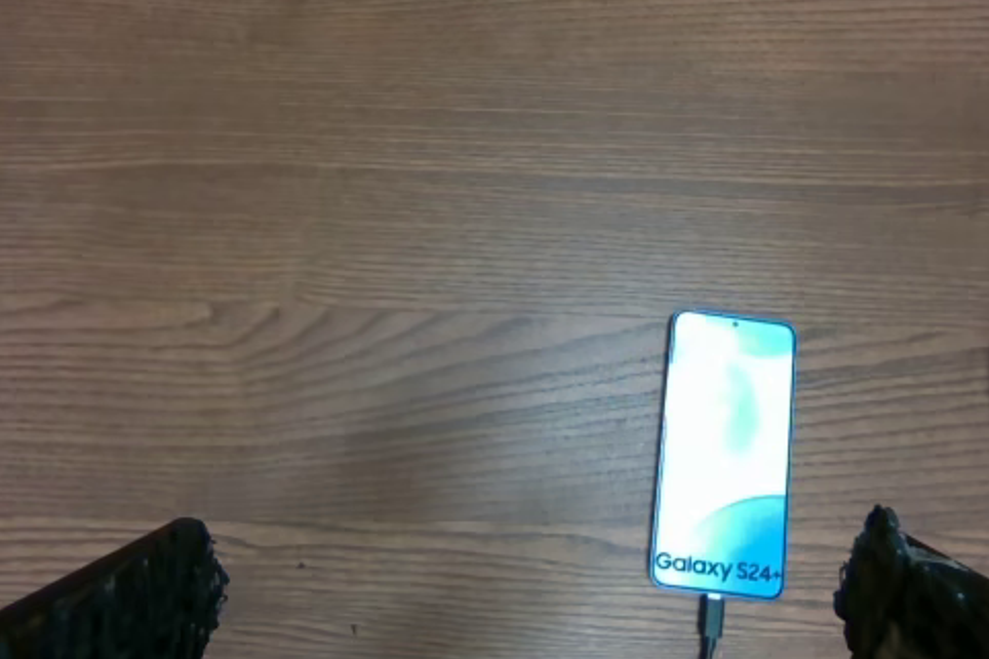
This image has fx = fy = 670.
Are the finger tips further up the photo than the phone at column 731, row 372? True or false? false
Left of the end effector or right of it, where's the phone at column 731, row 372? right
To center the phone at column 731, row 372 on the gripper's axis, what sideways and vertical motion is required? 11.1 centimeters right / 12.7 centimeters down
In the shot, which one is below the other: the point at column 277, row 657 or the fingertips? the point at column 277, row 657
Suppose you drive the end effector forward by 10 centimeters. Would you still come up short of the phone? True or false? true
